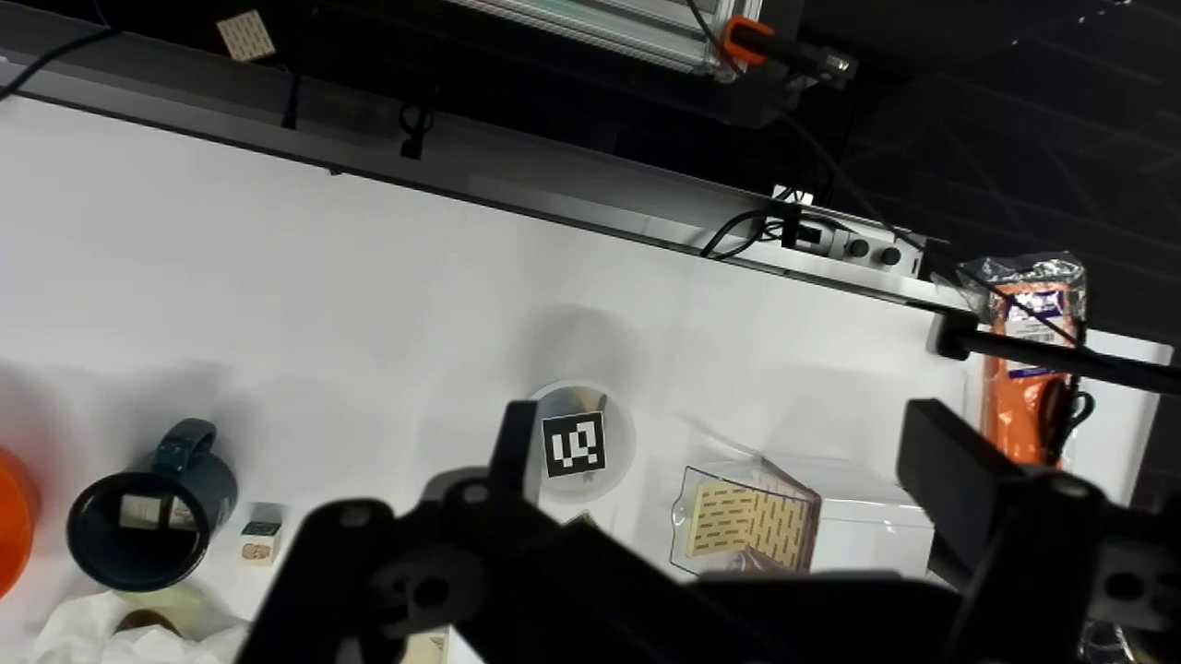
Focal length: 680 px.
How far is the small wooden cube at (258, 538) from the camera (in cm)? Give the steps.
True size ≈ 4.0 cm
Endpoints: (256, 565), (261, 521)
Apparent size = √((261 - 256)² + (565 - 521)²) = 44 px
Depth = focal length × true size / apparent size = 680 × 4.0 / 44 = 61.8 cm
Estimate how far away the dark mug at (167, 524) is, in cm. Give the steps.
True size ≈ 9.7 cm
Endpoints: (127, 469), (196, 565)
Apparent size = √((196 - 127)² + (565 - 469)²) = 118 px
Depth = focal length × true size / apparent size = 680 × 9.7 / 118 = 55.9 cm
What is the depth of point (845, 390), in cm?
75.8
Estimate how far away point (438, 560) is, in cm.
11.3
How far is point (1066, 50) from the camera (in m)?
1.626
